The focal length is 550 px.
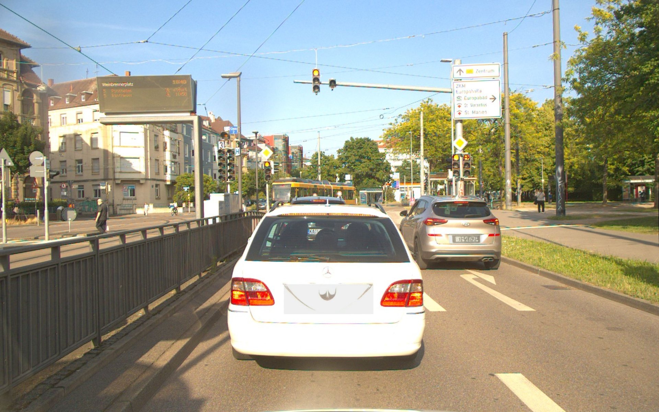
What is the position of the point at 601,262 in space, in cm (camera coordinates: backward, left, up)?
(-1170, -563, -119)

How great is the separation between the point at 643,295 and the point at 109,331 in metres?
7.52

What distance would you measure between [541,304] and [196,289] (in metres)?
5.17

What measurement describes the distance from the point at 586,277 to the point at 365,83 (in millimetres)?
12144

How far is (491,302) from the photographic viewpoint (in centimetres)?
854

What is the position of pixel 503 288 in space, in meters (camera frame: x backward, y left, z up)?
(-9.75, -2.96, -1.45)

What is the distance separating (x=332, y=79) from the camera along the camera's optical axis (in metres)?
20.4

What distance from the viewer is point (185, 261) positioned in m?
8.16

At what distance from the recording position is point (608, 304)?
8.37 metres

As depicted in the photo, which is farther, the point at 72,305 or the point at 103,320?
the point at 103,320

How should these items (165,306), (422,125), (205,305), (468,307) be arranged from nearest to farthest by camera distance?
(165,306) < (205,305) < (468,307) < (422,125)

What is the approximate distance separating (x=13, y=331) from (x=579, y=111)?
25360 mm

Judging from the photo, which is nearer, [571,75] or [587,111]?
[571,75]

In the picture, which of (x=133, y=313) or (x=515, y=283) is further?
(x=515, y=283)

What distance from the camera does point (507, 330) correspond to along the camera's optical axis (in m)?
6.69

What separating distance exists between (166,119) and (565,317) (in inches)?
280

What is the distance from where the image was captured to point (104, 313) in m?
5.07

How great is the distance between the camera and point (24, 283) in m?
3.74

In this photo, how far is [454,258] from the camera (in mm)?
12096

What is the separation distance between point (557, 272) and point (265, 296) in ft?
27.8

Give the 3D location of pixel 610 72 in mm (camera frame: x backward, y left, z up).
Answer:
(-22894, -11384, 5126)

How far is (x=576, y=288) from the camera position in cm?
991

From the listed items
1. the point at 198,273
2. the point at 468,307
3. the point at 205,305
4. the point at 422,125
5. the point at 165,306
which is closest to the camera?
the point at 165,306
